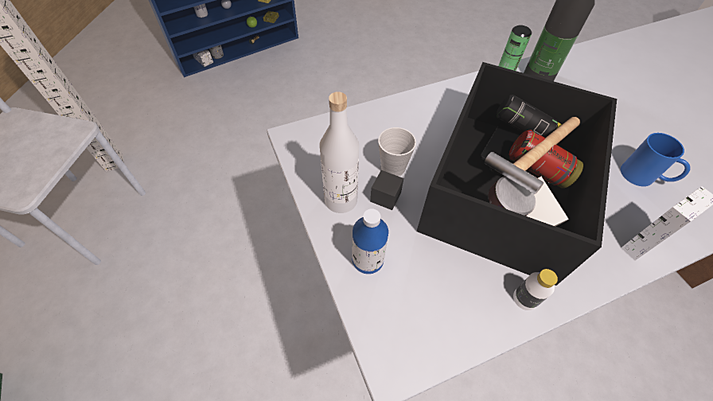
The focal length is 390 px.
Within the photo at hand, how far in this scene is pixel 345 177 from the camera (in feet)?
2.520

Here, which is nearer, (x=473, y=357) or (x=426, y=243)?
(x=473, y=357)

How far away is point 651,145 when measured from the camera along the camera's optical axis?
36.13 inches

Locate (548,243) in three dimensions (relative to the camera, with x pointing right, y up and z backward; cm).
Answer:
(34.4, -7.8, -69.6)

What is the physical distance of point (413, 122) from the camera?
103.9cm

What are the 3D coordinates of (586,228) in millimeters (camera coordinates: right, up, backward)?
(424, -52, -715)

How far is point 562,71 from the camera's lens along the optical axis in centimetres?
117.1

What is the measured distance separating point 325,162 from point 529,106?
49.9cm

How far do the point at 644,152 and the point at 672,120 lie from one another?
29.8 centimetres

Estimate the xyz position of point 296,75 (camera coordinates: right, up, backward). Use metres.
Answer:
(-0.377, 0.786, -2.436)

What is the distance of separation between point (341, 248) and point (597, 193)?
1.662 ft

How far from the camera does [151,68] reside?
8.035 ft

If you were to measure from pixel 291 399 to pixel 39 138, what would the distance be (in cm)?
137.8

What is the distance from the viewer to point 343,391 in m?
1.436

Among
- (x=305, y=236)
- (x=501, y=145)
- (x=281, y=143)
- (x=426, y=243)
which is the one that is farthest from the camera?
(x=305, y=236)

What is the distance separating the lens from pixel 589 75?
1160 mm

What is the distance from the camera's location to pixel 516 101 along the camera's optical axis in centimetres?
88.4

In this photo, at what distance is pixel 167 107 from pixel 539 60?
6.563ft

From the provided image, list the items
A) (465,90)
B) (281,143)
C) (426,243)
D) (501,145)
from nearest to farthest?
(426,243)
(501,145)
(281,143)
(465,90)

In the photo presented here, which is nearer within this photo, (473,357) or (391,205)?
(473,357)

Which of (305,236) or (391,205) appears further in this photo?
(305,236)

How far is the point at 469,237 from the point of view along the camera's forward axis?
30.86 inches

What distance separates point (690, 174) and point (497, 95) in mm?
511
